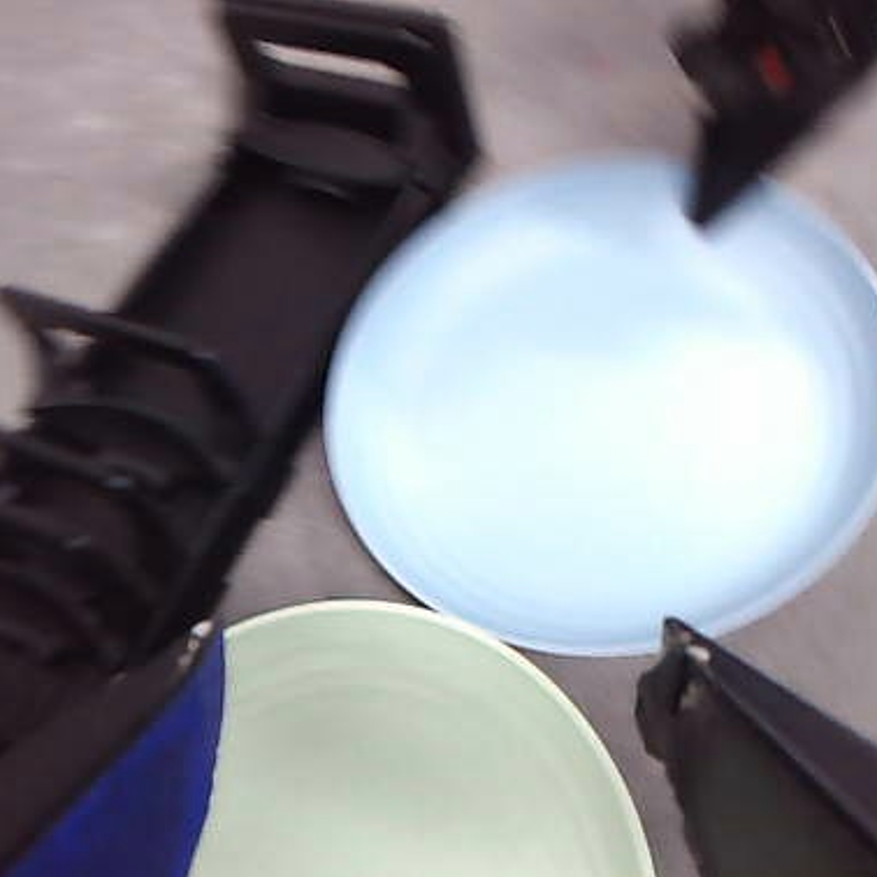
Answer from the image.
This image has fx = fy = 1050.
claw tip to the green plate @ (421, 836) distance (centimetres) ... 22.9
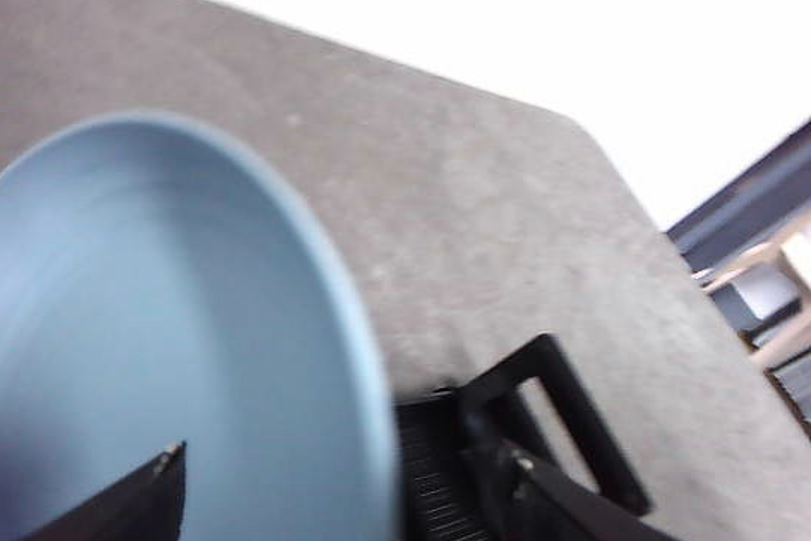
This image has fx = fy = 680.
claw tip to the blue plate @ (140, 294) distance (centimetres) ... 10.4
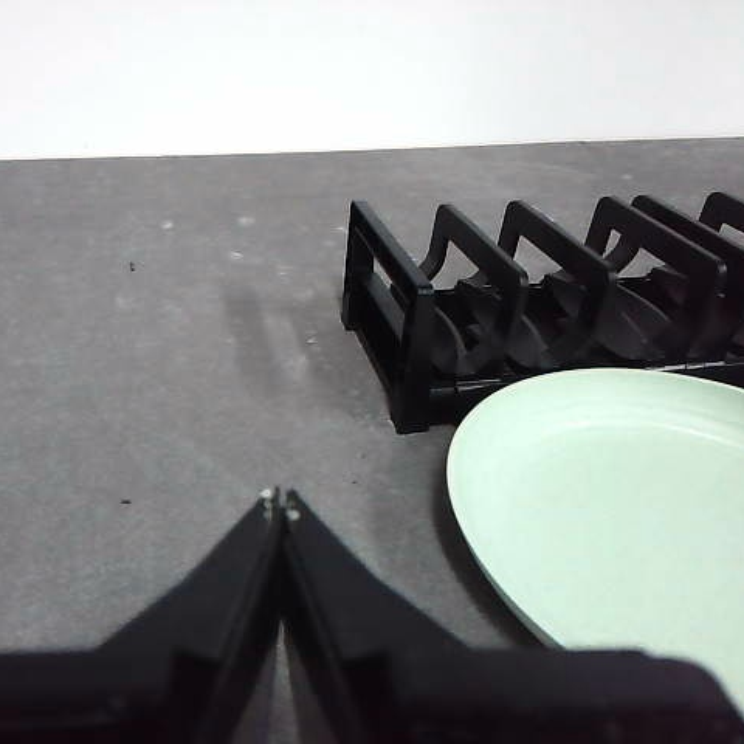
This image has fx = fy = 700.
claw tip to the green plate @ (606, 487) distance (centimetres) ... 23.4
